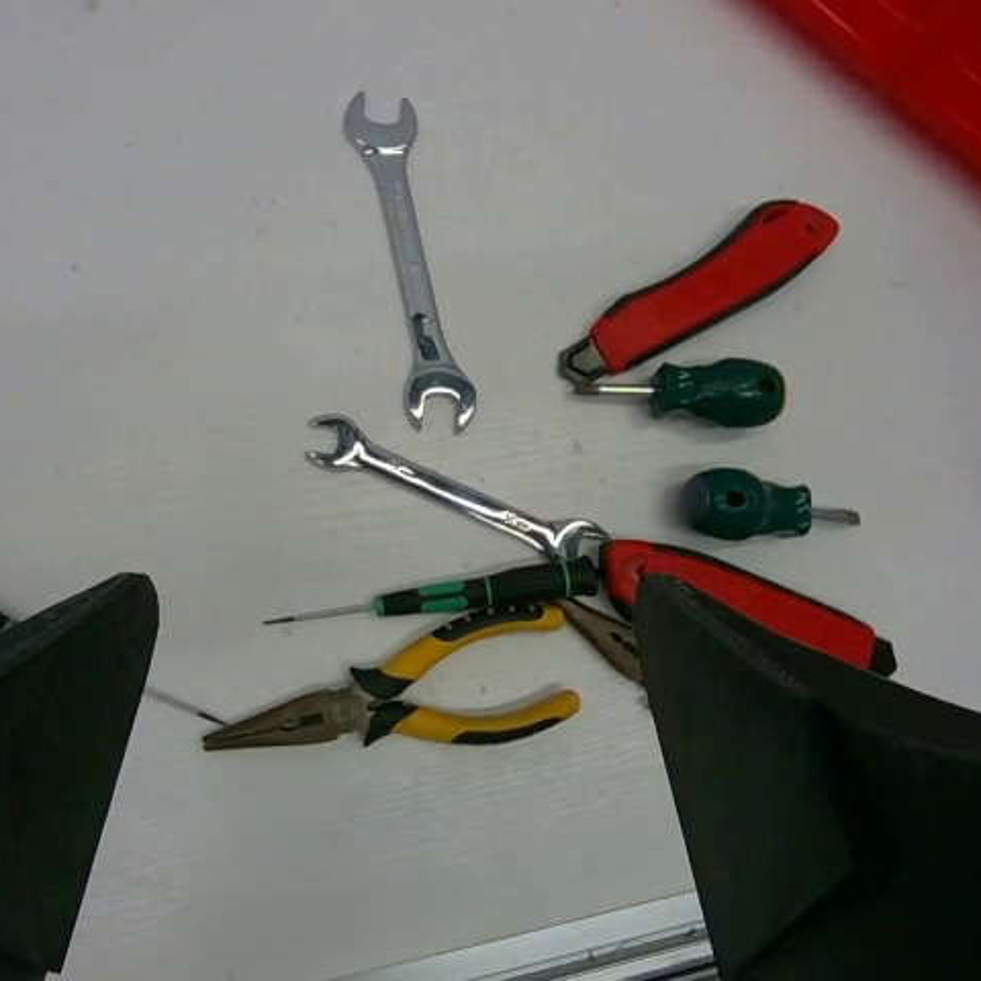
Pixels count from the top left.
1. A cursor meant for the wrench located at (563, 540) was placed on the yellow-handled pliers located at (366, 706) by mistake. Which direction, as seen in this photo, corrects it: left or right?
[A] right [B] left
A
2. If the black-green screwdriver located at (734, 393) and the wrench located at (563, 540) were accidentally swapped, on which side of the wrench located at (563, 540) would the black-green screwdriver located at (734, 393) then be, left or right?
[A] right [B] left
B
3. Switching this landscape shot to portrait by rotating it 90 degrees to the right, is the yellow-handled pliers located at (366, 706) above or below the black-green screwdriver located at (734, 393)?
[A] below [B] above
B
